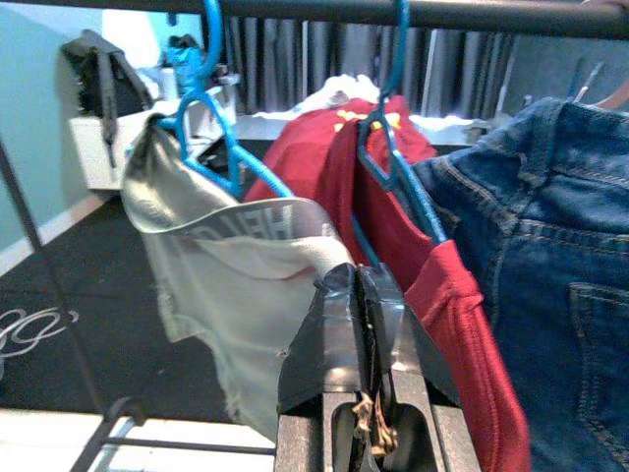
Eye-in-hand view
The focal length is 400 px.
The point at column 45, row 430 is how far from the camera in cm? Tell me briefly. Around 96.2 cm.
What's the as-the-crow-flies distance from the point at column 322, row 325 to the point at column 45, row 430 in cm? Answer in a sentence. I'd say 119.0 cm.
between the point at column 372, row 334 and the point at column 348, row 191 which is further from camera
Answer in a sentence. It's the point at column 348, row 191.
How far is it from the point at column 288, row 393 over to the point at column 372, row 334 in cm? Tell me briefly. roughly 2.1 cm
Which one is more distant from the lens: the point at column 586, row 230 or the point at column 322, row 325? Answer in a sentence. It's the point at column 586, row 230.
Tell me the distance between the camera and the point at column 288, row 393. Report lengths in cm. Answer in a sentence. It's about 7.0 cm away.
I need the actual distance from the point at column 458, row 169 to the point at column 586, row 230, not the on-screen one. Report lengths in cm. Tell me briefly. roughly 9.0 cm
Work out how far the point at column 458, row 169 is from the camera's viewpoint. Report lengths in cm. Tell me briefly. Maybe 27.9 cm.
